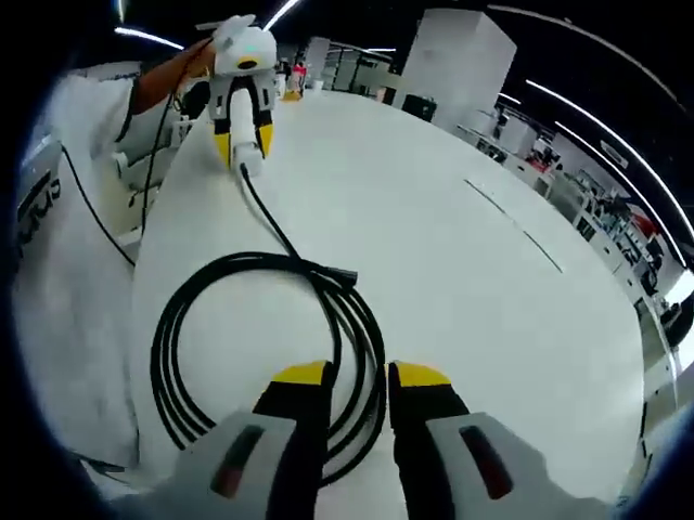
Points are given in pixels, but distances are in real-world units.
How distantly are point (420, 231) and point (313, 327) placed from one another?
0.172 m

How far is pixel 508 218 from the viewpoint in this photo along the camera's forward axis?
385 mm

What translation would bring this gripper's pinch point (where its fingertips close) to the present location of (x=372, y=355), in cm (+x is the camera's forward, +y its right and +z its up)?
(1.7, -0.3, -0.6)

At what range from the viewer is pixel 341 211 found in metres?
0.250

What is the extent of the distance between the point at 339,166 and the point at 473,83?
10.493ft

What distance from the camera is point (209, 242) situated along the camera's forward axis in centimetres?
17.6

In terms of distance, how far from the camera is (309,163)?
1.072 ft

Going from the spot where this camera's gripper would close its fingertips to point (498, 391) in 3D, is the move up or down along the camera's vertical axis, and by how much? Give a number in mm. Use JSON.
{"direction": "down", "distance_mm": 47}

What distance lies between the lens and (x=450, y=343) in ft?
0.534

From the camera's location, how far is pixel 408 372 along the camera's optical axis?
9.6cm

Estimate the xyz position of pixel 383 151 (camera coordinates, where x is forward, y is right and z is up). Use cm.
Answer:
(45.3, 5.1, 24.6)

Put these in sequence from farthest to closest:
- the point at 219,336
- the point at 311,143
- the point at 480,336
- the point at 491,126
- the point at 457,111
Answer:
the point at 457,111
the point at 491,126
the point at 311,143
the point at 480,336
the point at 219,336

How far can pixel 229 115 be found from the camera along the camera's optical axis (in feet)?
0.714

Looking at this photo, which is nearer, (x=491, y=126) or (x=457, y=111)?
(x=491, y=126)

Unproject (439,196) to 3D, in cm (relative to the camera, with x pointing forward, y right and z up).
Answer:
(34.9, 13.2, 11.1)

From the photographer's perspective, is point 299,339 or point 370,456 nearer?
point 370,456

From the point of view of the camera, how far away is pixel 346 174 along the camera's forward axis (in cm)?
32.1

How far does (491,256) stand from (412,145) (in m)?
0.439

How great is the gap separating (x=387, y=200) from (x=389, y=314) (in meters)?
0.172

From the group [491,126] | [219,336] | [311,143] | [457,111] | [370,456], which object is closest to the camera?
[370,456]

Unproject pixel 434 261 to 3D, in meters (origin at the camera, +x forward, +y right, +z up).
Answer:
(0.228, 0.077, 0.002)

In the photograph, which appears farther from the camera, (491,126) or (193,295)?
(491,126)

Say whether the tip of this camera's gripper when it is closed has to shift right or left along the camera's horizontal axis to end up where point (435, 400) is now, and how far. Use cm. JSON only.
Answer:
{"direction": "right", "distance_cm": 1.8}

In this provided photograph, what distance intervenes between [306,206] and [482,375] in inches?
9.38

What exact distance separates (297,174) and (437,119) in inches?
117.54

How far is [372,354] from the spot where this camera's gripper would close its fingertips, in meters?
0.019

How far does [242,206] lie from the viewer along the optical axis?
0.722 feet
